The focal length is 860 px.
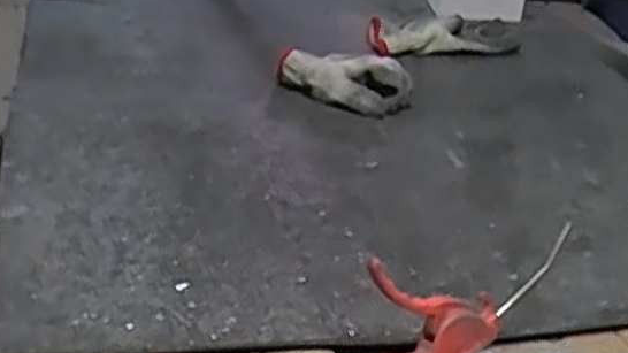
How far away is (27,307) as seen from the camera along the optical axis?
0.577 meters

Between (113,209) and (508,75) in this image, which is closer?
(113,209)

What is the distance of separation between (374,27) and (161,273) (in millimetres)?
609

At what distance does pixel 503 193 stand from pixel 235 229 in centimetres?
26.6

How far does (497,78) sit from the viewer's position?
42.13 inches

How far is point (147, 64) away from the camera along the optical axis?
1.056m

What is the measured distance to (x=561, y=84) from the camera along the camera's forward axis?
3.497ft

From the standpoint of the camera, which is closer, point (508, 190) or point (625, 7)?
point (508, 190)

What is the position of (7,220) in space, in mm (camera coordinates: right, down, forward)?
(-242, 34, 671)

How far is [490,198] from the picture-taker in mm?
800

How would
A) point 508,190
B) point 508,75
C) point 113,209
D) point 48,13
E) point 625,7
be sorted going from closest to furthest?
point 113,209 < point 508,190 < point 508,75 < point 48,13 < point 625,7

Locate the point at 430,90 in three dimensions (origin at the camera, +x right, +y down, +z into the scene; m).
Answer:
(0.137, -0.101, 1.020)

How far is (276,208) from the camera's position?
73.8cm

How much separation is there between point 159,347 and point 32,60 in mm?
611

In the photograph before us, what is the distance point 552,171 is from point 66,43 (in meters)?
0.626

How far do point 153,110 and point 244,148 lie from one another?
0.124m

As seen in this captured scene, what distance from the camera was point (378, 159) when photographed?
2.807ft

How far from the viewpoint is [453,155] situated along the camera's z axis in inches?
34.14

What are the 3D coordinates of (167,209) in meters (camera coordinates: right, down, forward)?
(-0.123, 0.028, 0.717)

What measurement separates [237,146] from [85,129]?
0.146 meters

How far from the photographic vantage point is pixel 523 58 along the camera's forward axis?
1142mm

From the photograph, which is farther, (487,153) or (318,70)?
(318,70)

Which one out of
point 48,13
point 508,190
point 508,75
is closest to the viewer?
point 508,190
